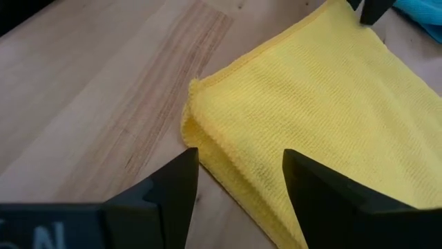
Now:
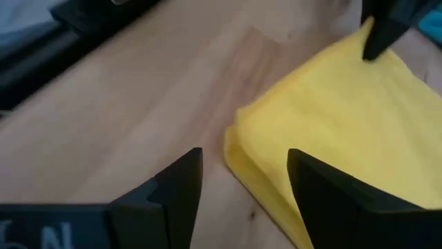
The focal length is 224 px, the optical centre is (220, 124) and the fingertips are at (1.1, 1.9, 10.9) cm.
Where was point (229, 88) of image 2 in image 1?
[173, 62]
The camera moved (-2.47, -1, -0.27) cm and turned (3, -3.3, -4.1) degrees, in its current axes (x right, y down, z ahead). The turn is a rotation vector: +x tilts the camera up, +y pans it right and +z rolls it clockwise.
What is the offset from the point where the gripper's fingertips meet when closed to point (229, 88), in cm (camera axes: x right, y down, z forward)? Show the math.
Match in image 1: (173, 62)
Lens distortion: small
Without the rotation = (173, 62) rotated by (-3, 3.3, 4.1) degrees = (191, 72)
Shift in x = 191 - 229 = -38 px
Pixels from centre = 191 - 220 = -29 px
Depth = (focal length * move right - pixels from centre * move ahead) / shift = (224 * (-2.47) - (-29) * (-0.27)) / (-38) = (-553.28 - 7.83) / (-38) = -561.11 / (-38) = 14.8 cm
Right of the camera = (x - centre x) * depth / focal length = (229 - 220) * 14.8 / 224 = 0.6 cm
Down from the camera = (y - centre y) * depth / focal length = (88 - 124) * 14.8 / 224 = -2.4 cm
Offset = (right, down, depth) - fingertips = (0.6, -2.4, 14.8) - (1.1, 1.9, 10.9) = (-0.5, -4.3, 3.9) cm
Would the fingertips close on that exact spot? no
